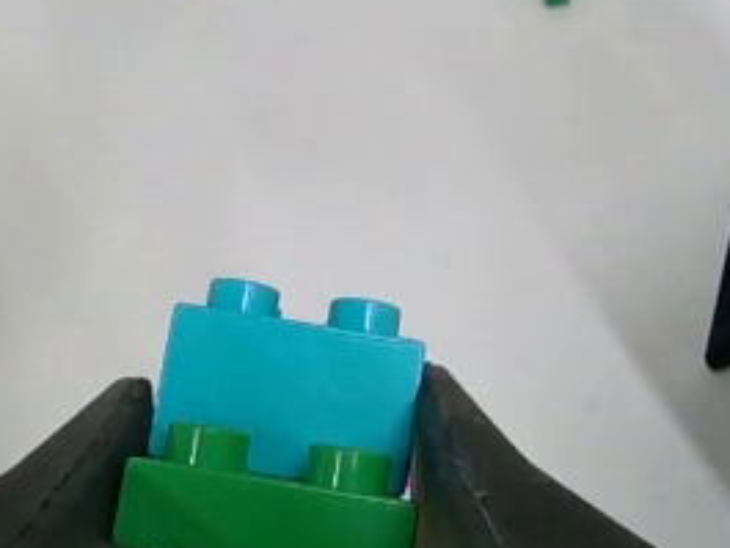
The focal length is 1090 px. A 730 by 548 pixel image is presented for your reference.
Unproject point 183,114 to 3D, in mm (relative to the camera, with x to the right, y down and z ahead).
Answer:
(-94, -82, 557)

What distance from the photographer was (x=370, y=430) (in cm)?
13.3

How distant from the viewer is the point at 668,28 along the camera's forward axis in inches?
21.35

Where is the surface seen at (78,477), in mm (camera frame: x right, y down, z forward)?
(-27, 19, 103)

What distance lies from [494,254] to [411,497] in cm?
35.4

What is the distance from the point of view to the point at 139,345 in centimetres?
47.7

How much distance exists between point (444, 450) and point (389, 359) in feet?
0.082

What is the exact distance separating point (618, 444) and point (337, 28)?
0.276 meters

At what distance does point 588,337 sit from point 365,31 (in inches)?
8.59

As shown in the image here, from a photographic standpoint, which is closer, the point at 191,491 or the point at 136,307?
the point at 191,491

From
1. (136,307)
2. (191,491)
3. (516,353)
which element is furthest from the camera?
(136,307)

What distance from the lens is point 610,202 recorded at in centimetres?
48.6

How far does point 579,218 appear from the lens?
0.483m

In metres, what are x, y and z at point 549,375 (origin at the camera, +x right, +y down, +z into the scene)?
(0.074, 0.041, 0.441)

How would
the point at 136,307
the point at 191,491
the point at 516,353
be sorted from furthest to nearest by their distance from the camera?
the point at 136,307
the point at 516,353
the point at 191,491

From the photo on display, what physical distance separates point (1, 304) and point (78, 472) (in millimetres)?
422

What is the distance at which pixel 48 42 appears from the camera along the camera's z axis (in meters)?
0.607

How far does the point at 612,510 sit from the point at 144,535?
0.317 m

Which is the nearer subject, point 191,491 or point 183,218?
point 191,491

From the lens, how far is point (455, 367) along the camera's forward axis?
448 mm

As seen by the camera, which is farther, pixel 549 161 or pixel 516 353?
pixel 549 161

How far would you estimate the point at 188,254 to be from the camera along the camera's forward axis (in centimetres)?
50.3

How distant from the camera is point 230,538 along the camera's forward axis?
0.115 metres
